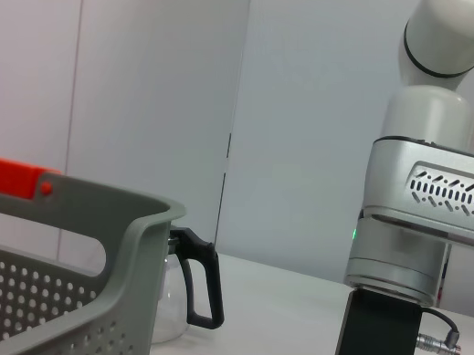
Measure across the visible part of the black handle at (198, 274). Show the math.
Real size ≈ 11.4 cm
Opposite edges: (186, 228), (213, 329)
Size in the image = √((213 − 186)² + (329 − 228)²) = 105 px
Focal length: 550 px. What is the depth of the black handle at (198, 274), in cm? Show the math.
Distance from the camera = focal length × real size ÷ size in the image = 550 × 11.4 ÷ 105 = 59.7 cm
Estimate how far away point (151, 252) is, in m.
0.30
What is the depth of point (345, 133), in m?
0.92
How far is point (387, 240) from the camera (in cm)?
39.0
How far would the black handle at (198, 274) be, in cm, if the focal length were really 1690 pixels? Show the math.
Distance from the camera = focal length × real size ÷ size in the image = 1690 × 11.4 ÷ 105 = 183.5 cm
